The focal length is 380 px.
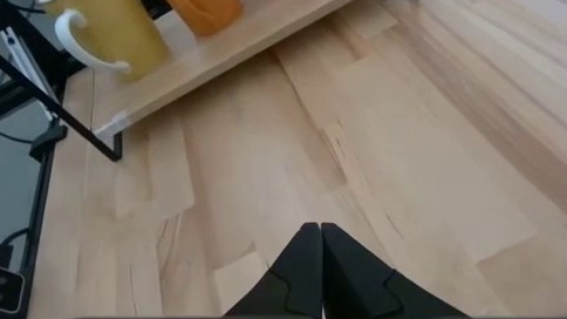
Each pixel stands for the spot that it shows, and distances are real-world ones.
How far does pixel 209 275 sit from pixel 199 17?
286 mm

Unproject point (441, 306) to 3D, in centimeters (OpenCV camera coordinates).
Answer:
(2.6, 2.4, 6.1)

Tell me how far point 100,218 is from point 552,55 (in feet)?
1.518

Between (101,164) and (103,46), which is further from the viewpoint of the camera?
(101,164)

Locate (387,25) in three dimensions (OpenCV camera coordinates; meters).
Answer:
(0.116, -0.150, 0.429)

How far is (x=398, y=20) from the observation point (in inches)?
16.79

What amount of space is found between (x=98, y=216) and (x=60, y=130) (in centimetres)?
20.6

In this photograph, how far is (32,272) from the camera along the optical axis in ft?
1.306

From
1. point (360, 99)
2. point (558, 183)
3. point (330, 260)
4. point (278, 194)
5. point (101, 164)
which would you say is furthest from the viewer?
point (101, 164)

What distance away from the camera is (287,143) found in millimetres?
375

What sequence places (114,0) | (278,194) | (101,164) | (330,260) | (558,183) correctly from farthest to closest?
(101,164), (114,0), (278,194), (558,183), (330,260)

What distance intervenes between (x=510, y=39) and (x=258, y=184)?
269 millimetres

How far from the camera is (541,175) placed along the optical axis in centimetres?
26.4

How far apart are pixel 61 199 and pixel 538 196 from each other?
488mm

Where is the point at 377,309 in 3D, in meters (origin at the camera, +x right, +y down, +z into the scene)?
(0.015, 0.024, 0.061)

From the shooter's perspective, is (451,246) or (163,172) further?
(163,172)

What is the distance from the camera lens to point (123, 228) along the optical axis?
15.29 inches

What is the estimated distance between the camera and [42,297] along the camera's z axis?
0.373 metres

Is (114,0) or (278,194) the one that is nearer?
(278,194)

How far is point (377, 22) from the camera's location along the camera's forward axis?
1.437 ft

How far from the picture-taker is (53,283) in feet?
1.244

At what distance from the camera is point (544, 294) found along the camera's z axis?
221mm

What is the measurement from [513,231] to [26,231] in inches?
19.46
